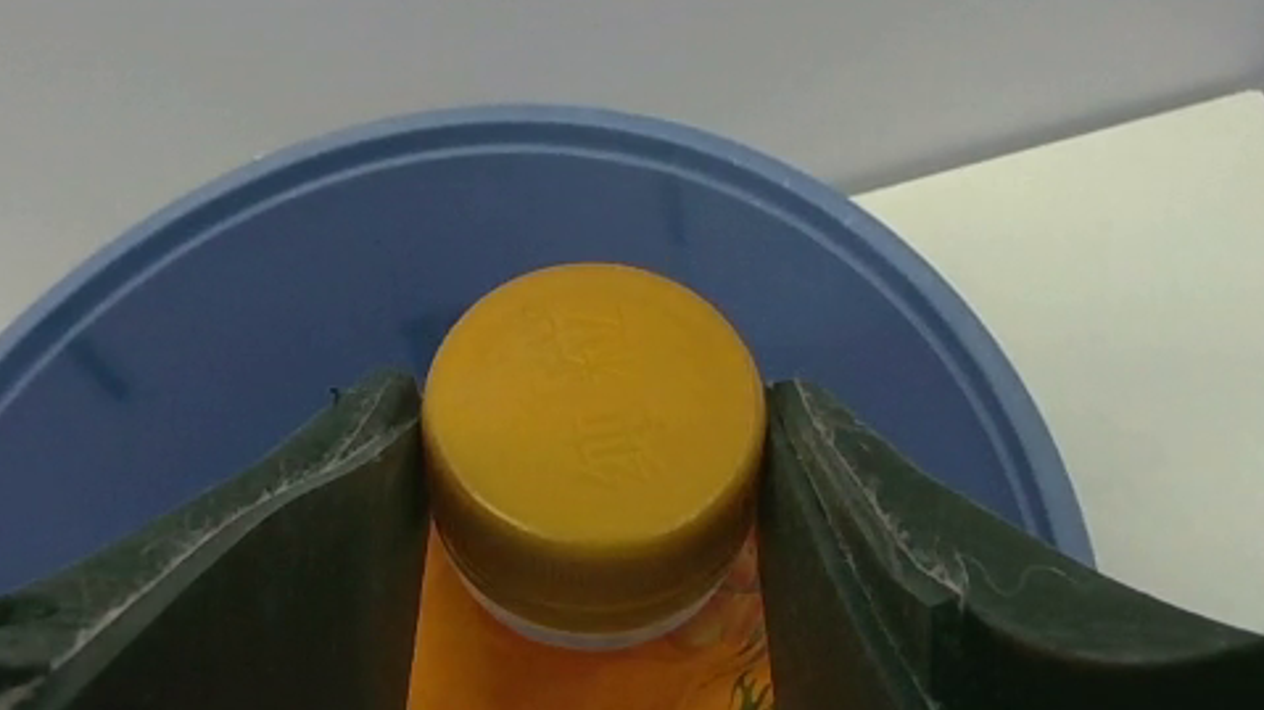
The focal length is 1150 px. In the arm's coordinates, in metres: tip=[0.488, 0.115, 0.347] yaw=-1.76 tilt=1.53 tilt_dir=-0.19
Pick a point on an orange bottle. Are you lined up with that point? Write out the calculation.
Orange bottle: at (587, 708)
Spot straight below the gripper: (591, 400)
Offset right in the image ≈ -0.002 m
Offset up in the image ≈ -0.036 m
Image right, in the arm's axes = (cos(yaw), sin(yaw)) = (cos(-1.76), sin(-1.76)) = (-0.188, -0.982)
Image up, in the arm's axes = (-sin(yaw), cos(yaw)) = (0.982, -0.188)
Move = offset right × image right + offset up × image up = -0.002 × (-0.188, -0.982) + (-0.036) × (0.982, -0.188) = (-0.035, 0.009) m
Target = tip + move = (0.488, 0.115) + (-0.035, 0.009) = (0.453, 0.124) m
Distance to move = √((-0.035)² + 0.009²) = 0.036 m
Lined up (within 0.02 m)? 0.036 ≥ 0.02, so no
